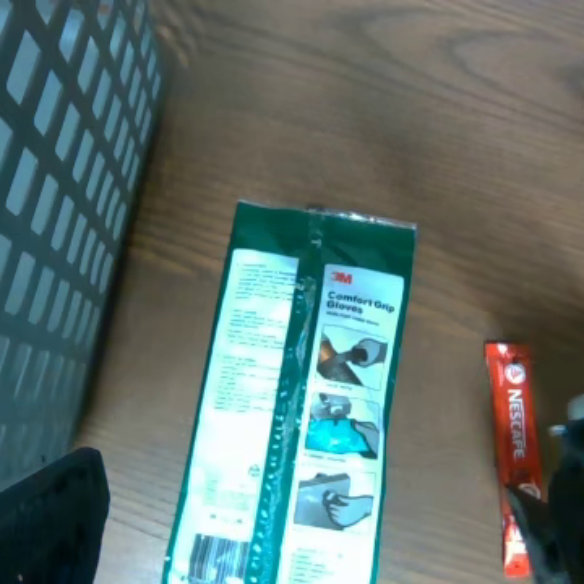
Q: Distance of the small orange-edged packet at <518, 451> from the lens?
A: About 365 mm.
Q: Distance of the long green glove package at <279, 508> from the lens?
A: About 342 mm.
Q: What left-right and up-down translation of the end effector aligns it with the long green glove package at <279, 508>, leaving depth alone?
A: Left 29 mm, then down 204 mm.
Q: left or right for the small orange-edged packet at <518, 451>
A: Right.
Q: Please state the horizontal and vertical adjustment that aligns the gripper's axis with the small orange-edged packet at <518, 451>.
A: Right 135 mm, then down 188 mm.
